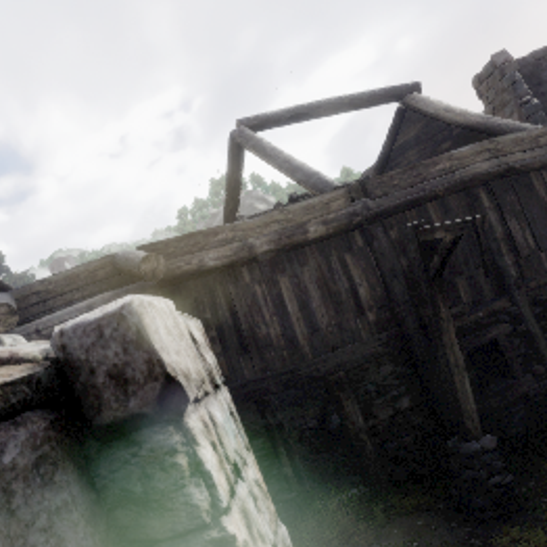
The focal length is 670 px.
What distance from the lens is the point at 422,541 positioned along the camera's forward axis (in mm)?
10374

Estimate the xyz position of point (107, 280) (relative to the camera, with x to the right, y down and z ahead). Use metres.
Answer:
(-2.98, 0.14, 11.72)

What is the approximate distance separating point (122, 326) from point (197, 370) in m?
0.51

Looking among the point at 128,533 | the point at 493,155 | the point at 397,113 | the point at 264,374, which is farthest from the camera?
the point at 397,113

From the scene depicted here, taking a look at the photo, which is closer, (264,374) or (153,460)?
(153,460)

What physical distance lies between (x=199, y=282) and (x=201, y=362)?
9.77m

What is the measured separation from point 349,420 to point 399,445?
43.0 inches

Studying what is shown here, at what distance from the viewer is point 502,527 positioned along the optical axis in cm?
1050

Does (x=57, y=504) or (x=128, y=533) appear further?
(x=128, y=533)

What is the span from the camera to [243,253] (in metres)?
12.6

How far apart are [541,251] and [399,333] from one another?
3.54 meters

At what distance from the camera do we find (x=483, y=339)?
45.0ft

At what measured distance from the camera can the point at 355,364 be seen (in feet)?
42.2

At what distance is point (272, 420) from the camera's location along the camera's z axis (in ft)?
39.7

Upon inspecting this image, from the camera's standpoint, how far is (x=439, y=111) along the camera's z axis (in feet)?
59.6

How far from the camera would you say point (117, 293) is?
9618 millimetres

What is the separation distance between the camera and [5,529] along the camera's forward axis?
5.24 ft

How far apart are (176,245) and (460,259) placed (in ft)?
18.5

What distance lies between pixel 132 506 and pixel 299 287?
1111cm

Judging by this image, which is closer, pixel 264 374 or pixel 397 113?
pixel 264 374

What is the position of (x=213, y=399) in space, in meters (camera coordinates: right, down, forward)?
(-0.23, 0.50, 2.56)

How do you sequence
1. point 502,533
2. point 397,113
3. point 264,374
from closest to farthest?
point 502,533 → point 264,374 → point 397,113

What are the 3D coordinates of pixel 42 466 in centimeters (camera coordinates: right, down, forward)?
(-63, 53, 171)
